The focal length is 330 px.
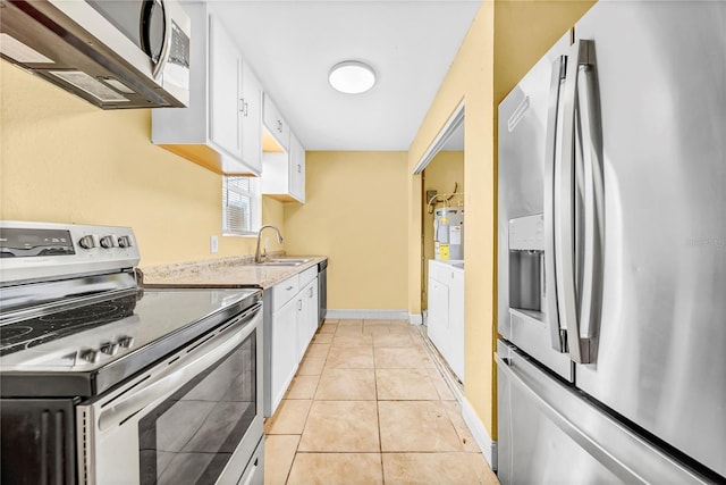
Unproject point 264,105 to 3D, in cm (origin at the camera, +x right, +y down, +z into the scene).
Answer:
(-80, -112, 267)

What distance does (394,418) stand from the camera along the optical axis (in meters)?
2.02

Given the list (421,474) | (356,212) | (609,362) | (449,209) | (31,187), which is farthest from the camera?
(356,212)

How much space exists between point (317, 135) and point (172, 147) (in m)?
2.33

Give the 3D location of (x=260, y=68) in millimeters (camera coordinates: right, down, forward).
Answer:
(-750, -1268, 2377)

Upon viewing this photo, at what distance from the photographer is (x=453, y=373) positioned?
8.87 ft

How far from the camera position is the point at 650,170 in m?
0.68

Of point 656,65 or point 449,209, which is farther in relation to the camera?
point 449,209

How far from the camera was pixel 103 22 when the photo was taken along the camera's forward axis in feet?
2.67

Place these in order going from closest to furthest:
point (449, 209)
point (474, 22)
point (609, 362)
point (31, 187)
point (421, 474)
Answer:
point (609, 362) → point (31, 187) → point (421, 474) → point (474, 22) → point (449, 209)

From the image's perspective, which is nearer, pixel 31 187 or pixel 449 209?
pixel 31 187

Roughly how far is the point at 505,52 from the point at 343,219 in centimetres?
319

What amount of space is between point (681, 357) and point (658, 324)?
7 cm

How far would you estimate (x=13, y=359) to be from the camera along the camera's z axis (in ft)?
1.88

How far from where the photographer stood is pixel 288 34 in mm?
2008

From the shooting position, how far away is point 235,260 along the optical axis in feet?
8.98

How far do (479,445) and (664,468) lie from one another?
1.25 m

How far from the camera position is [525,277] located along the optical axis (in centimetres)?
131

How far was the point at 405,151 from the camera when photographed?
4.57 m

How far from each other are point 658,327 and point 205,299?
1.29 m

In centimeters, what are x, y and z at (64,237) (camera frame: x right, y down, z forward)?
(-99, -2, 108)

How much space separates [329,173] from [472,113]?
2.87 metres
